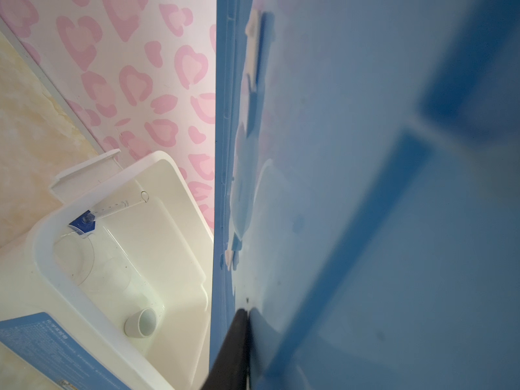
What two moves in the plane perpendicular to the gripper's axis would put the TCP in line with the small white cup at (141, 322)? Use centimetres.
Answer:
21.7 centimetres left; 27.3 centimetres down.
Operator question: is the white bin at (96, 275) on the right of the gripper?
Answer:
No.
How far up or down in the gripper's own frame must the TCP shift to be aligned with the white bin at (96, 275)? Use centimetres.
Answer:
18.7 centimetres down.
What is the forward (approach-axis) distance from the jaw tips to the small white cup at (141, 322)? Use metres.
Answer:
0.190 metres.
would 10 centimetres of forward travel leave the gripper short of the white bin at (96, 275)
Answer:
Yes.
